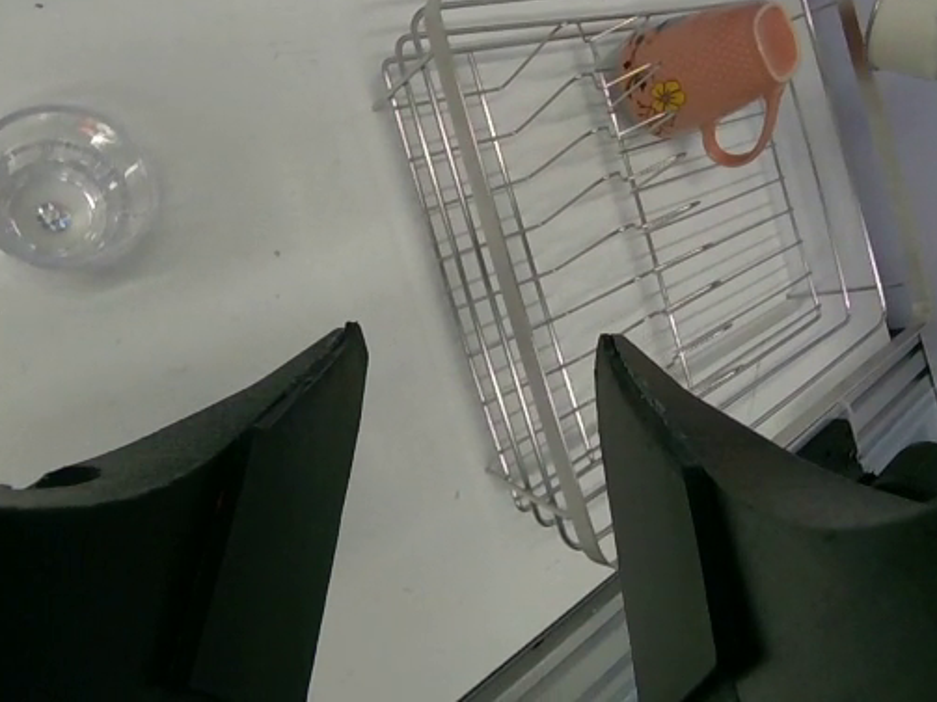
Q1. By how much should the gripper move forward to bring its tips level with the terracotta mug, in m? Round it. Leave out the unit.
A1. 0.32

Q2. I need the distance between the fingertips and the rack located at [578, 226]. Use m. Round it. Leave out the unit.
A2. 0.38

Q3. Determine the left-right offset of the terracotta mug from the fingertips. Use m. Round it. Leave out the unit. Positive means right.
A3. 0.12

